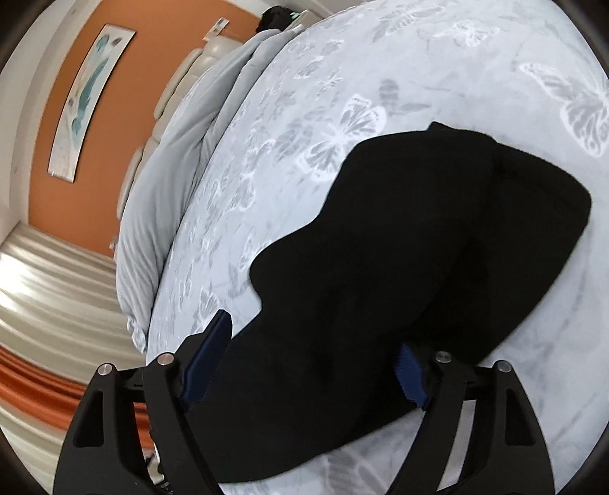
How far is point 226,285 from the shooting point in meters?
0.307

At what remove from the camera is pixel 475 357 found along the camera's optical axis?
7.4 centimetres

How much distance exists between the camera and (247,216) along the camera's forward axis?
32.0cm

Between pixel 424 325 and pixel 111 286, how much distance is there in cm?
264.0

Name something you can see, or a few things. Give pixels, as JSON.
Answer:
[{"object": "pants", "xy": [400, 248]}]

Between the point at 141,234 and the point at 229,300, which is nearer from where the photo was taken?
the point at 229,300

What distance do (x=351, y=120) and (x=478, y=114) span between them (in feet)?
0.416

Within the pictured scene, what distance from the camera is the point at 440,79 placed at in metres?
0.128

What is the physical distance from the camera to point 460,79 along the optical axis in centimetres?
11.3

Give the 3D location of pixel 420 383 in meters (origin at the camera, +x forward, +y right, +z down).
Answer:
(0.059, 0.037, 0.043)

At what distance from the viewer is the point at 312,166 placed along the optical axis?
22.9cm

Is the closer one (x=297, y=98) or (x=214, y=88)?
(x=297, y=98)

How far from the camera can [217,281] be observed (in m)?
0.339

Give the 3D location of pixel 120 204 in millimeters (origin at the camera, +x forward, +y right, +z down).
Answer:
(1574, -1604, -380)

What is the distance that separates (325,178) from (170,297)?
0.665 meters

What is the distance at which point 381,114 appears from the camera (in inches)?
6.74

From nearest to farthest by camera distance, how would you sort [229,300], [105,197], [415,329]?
[415,329] → [229,300] → [105,197]

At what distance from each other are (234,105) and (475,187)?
3.092 ft
